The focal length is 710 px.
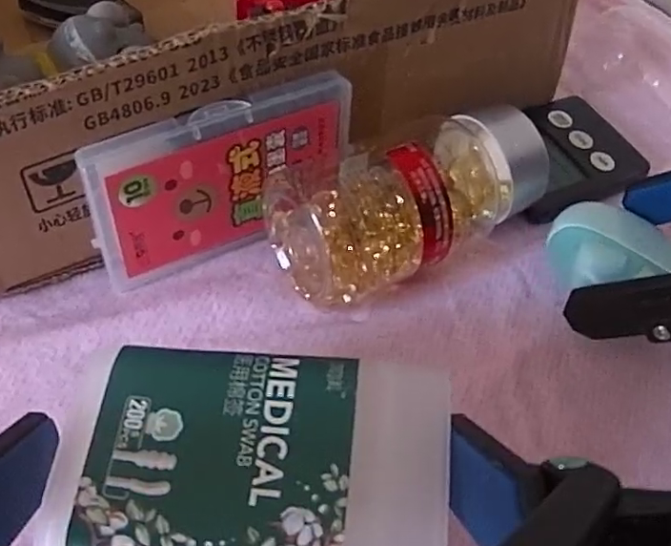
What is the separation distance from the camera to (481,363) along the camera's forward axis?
21.9 cm

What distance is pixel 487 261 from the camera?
0.246 meters

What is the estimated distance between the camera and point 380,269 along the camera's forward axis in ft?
0.702

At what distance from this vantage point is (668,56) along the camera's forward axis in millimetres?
348

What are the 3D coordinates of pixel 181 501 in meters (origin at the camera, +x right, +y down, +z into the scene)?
(-0.029, 0.044, 0.129)

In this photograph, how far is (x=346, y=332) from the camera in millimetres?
223

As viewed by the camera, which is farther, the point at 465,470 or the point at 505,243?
the point at 505,243

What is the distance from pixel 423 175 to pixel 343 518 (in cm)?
11.4

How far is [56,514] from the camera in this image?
4.99 inches

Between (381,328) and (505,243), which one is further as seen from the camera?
(505,243)

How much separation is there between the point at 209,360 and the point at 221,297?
79mm

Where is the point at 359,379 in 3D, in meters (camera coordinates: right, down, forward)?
(0.005, 0.022, 0.147)

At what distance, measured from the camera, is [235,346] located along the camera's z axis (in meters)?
0.218

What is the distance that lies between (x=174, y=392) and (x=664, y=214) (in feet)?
0.584

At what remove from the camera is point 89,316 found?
0.217m

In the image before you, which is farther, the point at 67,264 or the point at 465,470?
the point at 67,264

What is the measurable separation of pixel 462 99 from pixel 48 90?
0.157 metres
